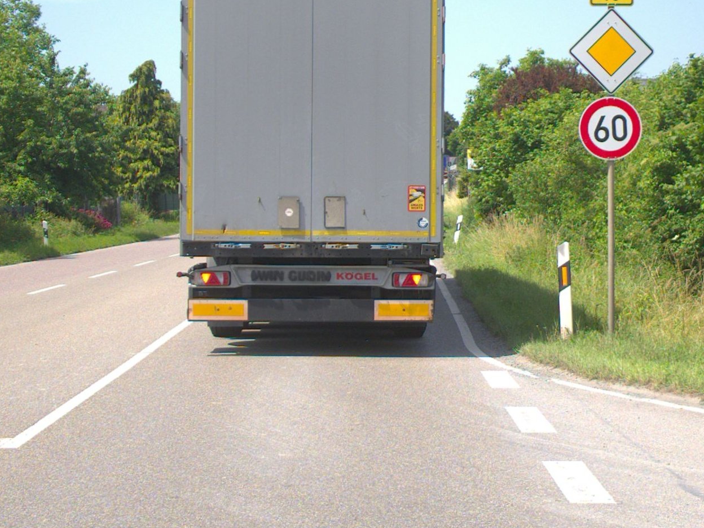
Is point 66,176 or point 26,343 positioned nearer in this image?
point 26,343

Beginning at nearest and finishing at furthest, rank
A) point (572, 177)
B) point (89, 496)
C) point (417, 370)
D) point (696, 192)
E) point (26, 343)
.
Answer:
point (89, 496) < point (417, 370) < point (26, 343) < point (696, 192) < point (572, 177)

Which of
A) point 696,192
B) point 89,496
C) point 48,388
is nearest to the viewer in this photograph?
point 89,496

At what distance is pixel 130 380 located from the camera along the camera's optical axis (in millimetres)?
16223

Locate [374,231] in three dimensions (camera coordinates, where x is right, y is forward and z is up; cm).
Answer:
(22, 1817, 31)

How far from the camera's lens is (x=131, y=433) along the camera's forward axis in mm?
12679

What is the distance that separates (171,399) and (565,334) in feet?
17.6

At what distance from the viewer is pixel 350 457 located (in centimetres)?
1162

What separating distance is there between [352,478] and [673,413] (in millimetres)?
3984

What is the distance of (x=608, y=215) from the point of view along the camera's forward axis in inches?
1634

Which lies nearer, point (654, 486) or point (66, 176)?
point (654, 486)

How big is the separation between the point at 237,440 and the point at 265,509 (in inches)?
104

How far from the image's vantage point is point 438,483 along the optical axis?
10.6m

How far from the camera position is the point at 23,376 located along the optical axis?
1669 centimetres

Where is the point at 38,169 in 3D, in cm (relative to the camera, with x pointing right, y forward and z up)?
(-1093, 6744, 326)

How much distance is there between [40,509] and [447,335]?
12205mm

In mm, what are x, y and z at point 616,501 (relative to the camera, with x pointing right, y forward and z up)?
(1367, 9999, -1221)

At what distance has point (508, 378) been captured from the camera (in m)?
16.6

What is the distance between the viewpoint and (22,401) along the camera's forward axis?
1458 centimetres

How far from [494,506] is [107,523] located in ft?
6.41

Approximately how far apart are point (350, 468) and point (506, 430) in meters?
2.07

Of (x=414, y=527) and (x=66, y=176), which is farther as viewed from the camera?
(x=66, y=176)

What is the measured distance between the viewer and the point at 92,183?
68.8m
